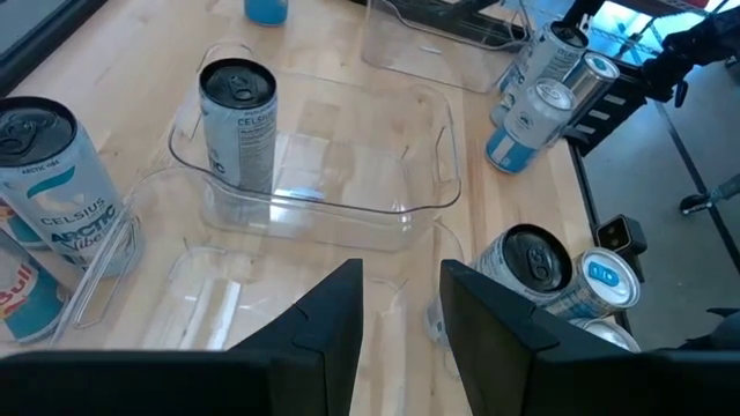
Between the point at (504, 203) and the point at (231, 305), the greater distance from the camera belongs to the point at (504, 203).
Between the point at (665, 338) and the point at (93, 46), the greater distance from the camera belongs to the point at (665, 338).
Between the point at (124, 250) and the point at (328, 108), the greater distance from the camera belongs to the point at (328, 108).
